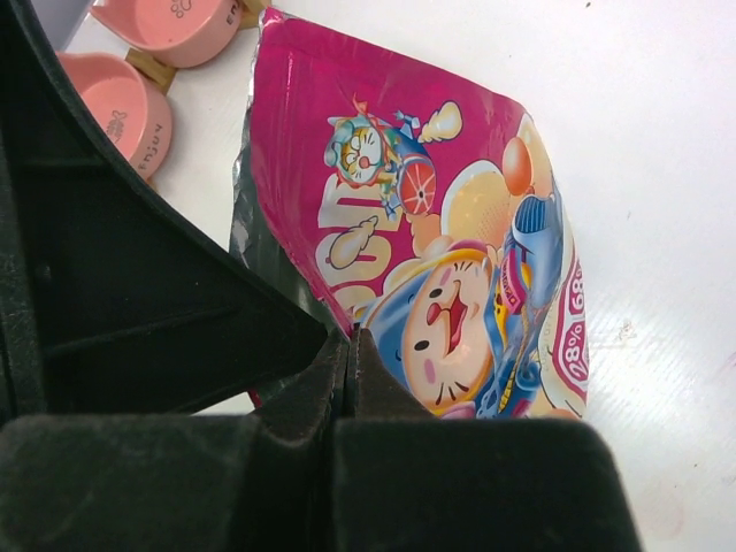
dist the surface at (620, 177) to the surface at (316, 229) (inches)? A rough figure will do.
About 13 in apart.
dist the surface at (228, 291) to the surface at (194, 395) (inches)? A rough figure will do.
About 1 in apart.
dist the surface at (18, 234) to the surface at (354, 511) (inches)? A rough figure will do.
About 4 in apart.
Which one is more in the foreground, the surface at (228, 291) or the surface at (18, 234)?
I'd say the surface at (18, 234).
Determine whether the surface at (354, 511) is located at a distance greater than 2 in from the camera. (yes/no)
No.
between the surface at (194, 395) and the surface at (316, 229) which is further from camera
The surface at (316, 229) is farther.
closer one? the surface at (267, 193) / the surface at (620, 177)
The surface at (267, 193) is closer to the camera.
